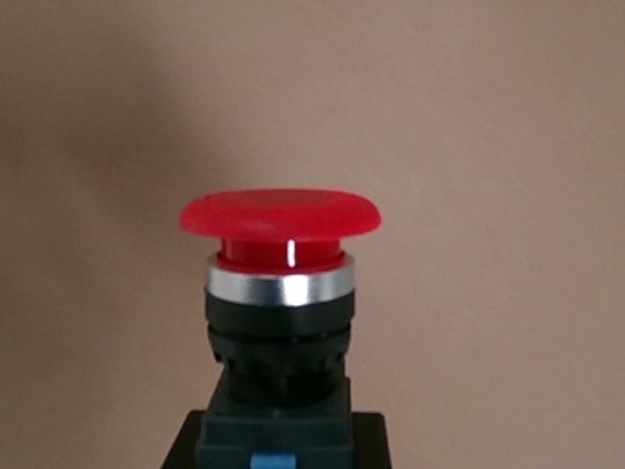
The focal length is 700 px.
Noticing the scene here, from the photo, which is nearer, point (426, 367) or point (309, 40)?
point (309, 40)

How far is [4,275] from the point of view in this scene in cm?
37.9

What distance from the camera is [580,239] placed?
39.4 centimetres

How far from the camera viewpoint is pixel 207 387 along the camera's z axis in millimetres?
396

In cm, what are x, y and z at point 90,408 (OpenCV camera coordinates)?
(-12.3, 9.7, 39.4)

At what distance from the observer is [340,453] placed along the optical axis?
129 mm

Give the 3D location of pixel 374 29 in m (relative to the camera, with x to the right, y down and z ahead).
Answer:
(0.033, -0.110, 0.368)

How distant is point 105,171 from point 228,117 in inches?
2.83

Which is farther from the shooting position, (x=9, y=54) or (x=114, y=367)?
(x=114, y=367)

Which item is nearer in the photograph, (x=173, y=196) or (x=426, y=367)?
(x=173, y=196)

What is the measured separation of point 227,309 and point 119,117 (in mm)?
264

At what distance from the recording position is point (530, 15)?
37.1 cm

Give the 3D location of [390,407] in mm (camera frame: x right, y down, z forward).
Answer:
(45, 99, 405)

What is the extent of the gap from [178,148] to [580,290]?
0.242m

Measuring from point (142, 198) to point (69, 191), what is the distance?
1.53 inches

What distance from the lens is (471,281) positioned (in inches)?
15.54

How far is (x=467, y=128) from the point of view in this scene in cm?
38.0

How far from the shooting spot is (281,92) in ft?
1.217

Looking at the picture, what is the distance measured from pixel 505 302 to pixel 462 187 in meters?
0.072

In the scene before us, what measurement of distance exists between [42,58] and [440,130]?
0.705ft

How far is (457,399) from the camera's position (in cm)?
40.7
